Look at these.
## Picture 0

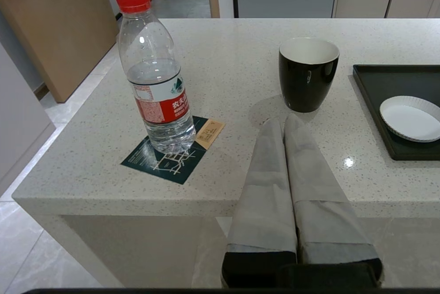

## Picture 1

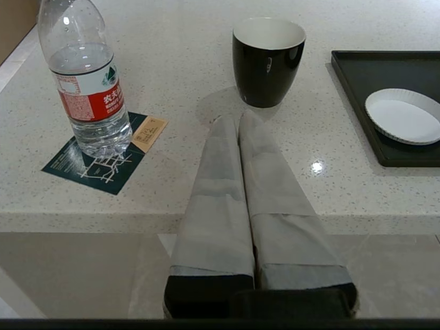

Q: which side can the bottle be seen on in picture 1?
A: left
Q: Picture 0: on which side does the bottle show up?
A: left
